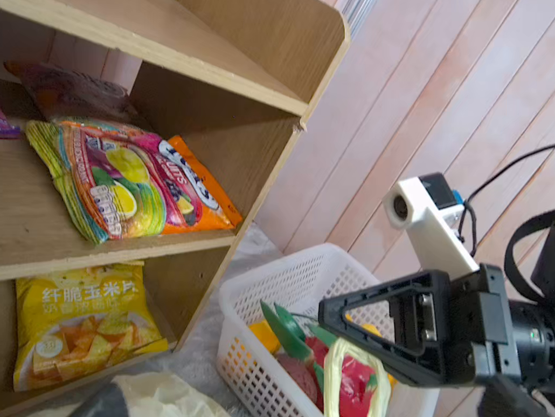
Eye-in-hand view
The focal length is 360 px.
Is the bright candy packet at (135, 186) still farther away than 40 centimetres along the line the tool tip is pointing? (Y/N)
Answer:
N
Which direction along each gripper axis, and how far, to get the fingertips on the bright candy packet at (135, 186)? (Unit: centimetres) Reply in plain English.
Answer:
In the gripper's frame, the offset from the fingertips to the bright candy packet at (135, 186) is 13.4 centimetres to the left, 4.4 centimetres down and 21.0 centimetres forward.
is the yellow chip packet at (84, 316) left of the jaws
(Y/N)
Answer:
Y
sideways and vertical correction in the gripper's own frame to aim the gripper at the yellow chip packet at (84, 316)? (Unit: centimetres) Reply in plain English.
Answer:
To center the yellow chip packet at (84, 316) on the tool axis, the gripper moves 21.8 centimetres to the left and 18.5 centimetres down.
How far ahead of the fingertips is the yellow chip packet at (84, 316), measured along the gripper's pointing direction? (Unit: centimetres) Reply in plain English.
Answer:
In the gripper's forward direction, the gap from the tips to the yellow chip packet at (84, 316) measures 21.8 centimetres.
